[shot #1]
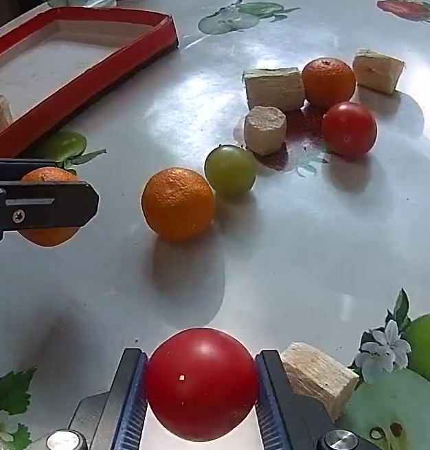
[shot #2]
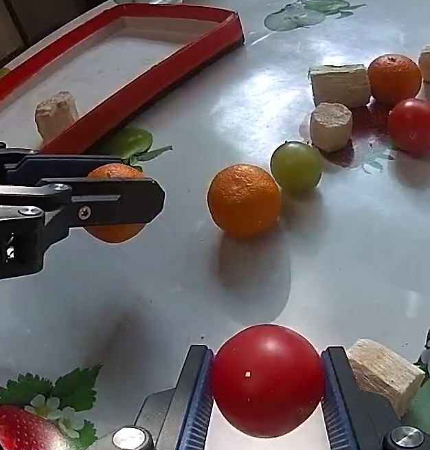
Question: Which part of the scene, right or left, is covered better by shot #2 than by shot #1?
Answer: Left

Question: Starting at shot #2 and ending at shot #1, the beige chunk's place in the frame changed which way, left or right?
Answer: Left

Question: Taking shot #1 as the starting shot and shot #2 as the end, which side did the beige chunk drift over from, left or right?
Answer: Left

